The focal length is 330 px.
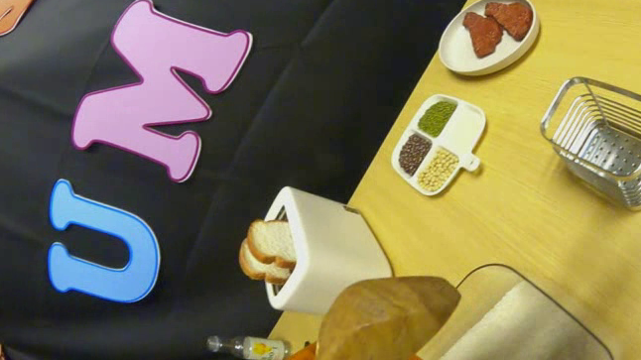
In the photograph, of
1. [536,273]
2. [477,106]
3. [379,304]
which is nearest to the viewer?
[379,304]

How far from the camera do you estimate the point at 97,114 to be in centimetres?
52.6

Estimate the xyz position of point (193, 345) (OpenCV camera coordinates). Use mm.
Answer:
(-372, 519, 730)

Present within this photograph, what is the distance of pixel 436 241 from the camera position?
41.7 cm

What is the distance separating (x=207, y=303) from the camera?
2.327 ft

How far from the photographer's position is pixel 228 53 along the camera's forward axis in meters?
0.596

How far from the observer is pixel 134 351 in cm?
71.3

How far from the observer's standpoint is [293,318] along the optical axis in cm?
68.3

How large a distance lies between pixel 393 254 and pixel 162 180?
49.0 centimetres

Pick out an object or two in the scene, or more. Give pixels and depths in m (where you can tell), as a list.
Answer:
- wire basket (609, 139)
- small bottle (250, 346): 0.586 m
- clear rice container (523, 346)
- wooden spoon (376, 333): 0.079 m
- white chopstick holder (325, 254): 0.404 m

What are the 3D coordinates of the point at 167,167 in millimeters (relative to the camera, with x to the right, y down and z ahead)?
(-323, -35, 611)

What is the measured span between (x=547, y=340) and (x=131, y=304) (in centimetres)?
85.1

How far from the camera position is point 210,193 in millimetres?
658

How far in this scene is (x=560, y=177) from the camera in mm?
282

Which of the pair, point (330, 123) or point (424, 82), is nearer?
point (424, 82)

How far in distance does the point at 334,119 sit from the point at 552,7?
1.756ft

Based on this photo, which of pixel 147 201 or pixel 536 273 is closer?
pixel 536 273

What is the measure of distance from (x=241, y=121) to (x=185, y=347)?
2.348ft
